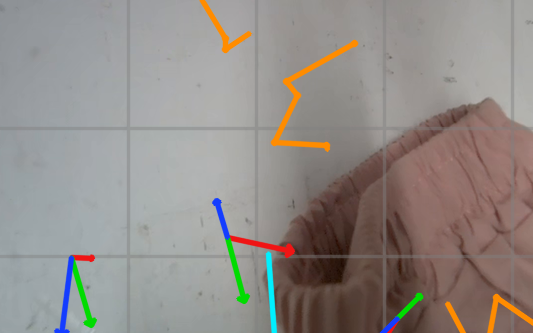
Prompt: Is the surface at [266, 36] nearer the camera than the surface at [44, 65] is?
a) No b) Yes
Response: a

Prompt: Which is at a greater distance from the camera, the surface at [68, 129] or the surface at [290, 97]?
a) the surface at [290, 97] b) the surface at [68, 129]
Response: a

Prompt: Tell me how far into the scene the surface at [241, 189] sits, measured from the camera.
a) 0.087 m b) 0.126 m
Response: b

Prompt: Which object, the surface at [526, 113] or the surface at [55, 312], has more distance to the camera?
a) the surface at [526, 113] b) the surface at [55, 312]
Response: a

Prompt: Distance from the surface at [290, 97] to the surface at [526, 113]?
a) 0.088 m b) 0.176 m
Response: b

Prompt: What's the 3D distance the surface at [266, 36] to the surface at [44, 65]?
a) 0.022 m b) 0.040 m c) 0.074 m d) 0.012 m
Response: c

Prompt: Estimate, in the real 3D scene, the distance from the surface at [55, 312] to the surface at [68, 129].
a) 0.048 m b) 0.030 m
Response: a

